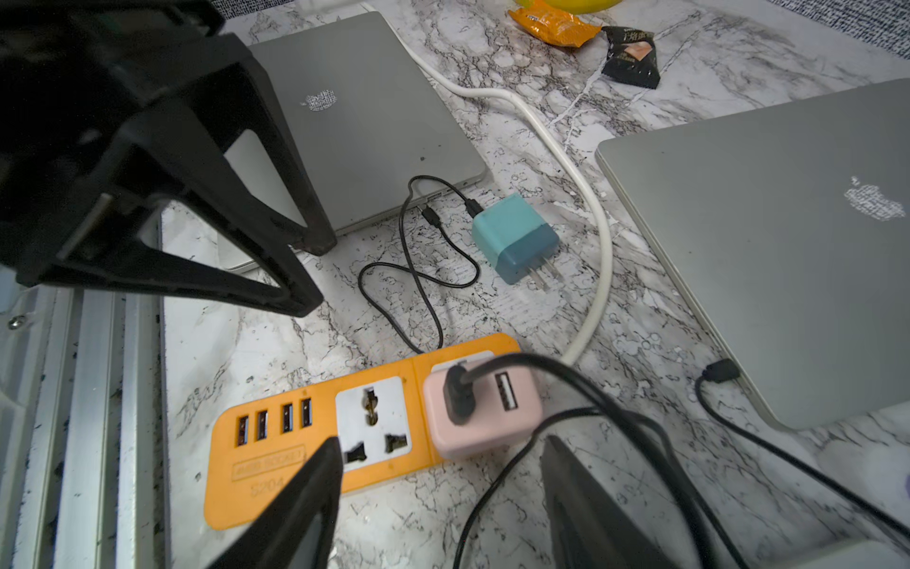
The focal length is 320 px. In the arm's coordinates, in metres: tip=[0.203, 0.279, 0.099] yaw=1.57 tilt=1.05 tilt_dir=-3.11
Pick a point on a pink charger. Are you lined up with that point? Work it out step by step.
Pink charger: pixel (507, 416)
Going straight down, the gripper lands at: (448, 464)
Gap right in the picture ≈ 0.021 m
Gap up in the picture ≈ 0.014 m
Picture right, in the arm's axes = (cos(yaw), sin(yaw)) = (cos(1.57), sin(1.57)) = (0.001, 1.000)
Picture up, in the arm's axes = (-sin(yaw), cos(yaw)) = (-1.000, 0.001)
Move = gap right * picture right + gap up * picture up = 0.021 * (0.001, 1.000) + 0.014 * (-1.000, 0.001) = (-0.014, 0.021) m
Goal = tip + move = (0.203, 0.279) + (-0.014, 0.021) = (0.189, 0.300) m
Distance to move = sqrt((-0.014)^2 + 0.021^2) = 0.025 m
Lined up (within 0.02 m)? 0.025 >= 0.02, so no
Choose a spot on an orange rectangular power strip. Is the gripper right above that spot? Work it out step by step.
Orange rectangular power strip: pixel (267, 433)
Going straight down, the gripper lands at: (448, 464)
Gap right in the picture ≈ -0.090 m
Gap up in the picture ≈ 0.015 m
Picture right, in the arm's axes = (cos(yaw), sin(yaw)) = (cos(1.57), sin(1.57)) = (0.001, 1.000)
Picture up, in the arm's axes = (-sin(yaw), cos(yaw)) = (-1.000, 0.001)
Move = gap right * picture right + gap up * picture up = -0.090 * (0.001, 1.000) + 0.015 * (-1.000, 0.001) = (-0.015, -0.090) m
Goal = tip + move = (0.203, 0.279) + (-0.015, -0.090) = (0.188, 0.189) m
Distance to move = sqrt((-0.015)^2 + (-0.090)^2) = 0.091 m
Lined up (within 0.02 m)? 0.091 >= 0.02, so no
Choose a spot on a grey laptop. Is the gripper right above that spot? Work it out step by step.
Grey laptop: pixel (766, 198)
Going straight down, the gripper lands at: (448, 464)
Gap right in the picture ≈ 0.231 m
Gap up in the picture ≈ 0.165 m
Picture right, in the arm's axes = (cos(yaw), sin(yaw)) = (cos(1.57), sin(1.57)) = (0.001, 1.000)
Picture up, in the arm's axes = (-sin(yaw), cos(yaw)) = (-1.000, 0.001)
Move = gap right * picture right + gap up * picture up = 0.231 * (0.001, 1.000) + 0.165 * (-1.000, 0.001) = (-0.165, 0.231) m
Goal = tip + move = (0.203, 0.279) + (-0.165, 0.231) = (0.038, 0.510) m
Distance to move = sqrt((-0.165)^2 + 0.231^2) = 0.284 m
Lined up (within 0.02 m)? 0.284 >= 0.02, so no
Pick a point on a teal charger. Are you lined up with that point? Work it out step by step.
Teal charger: pixel (516, 240)
Going straight down, the gripper lands at: (448, 464)
Gap right in the picture ≈ 0.043 m
Gap up in the picture ≈ 0.125 m
Picture right, in the arm's axes = (cos(yaw), sin(yaw)) = (cos(1.57), sin(1.57)) = (0.001, 1.000)
Picture up, in the arm's axes = (-sin(yaw), cos(yaw)) = (-1.000, 0.001)
Move = gap right * picture right + gap up * picture up = 0.043 * (0.001, 1.000) + 0.125 * (-1.000, 0.001) = (-0.125, 0.043) m
Goal = tip + move = (0.203, 0.279) + (-0.125, 0.043) = (0.078, 0.322) m
Distance to move = sqrt((-0.125)^2 + 0.043^2) = 0.132 m
Lined up (within 0.02 m)? 0.132 >= 0.02, so no
